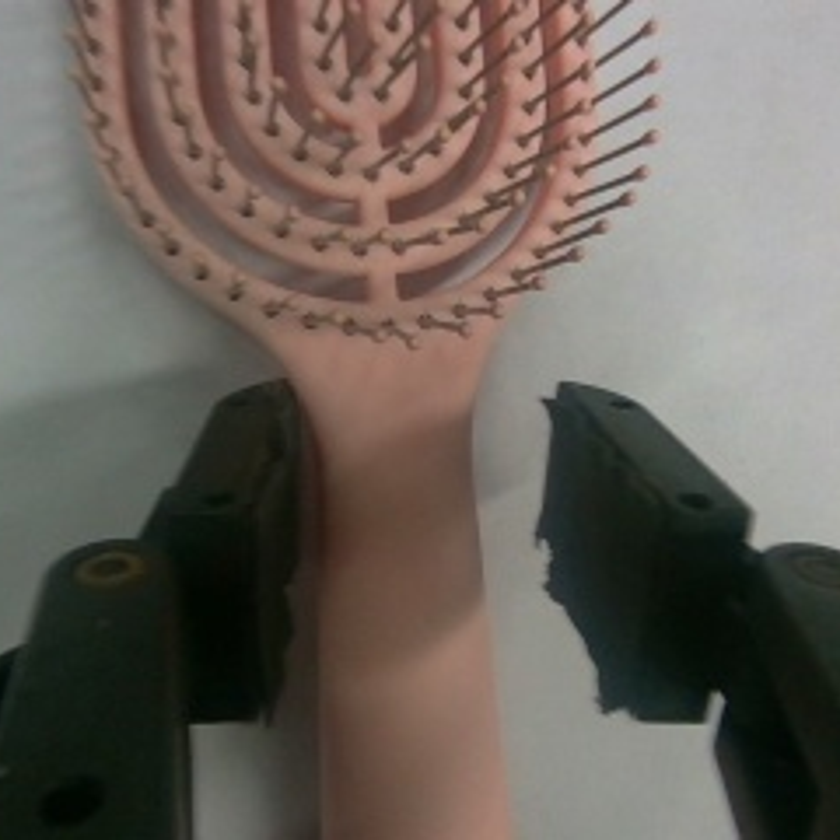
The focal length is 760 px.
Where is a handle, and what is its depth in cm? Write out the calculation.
Position in the image: (400, 575)
Edges: (321, 595), (485, 587)
Size in pixels = sqrt((485 - 321)^2 + (595 - 587)^2) = 164 px
Real size: about 2.0 cm
Depth = focal length * real size / size in pixels = 760 * 2.0 / 164 = 9.3 cm
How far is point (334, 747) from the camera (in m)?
0.091
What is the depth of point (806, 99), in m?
0.122
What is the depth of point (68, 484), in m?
0.111
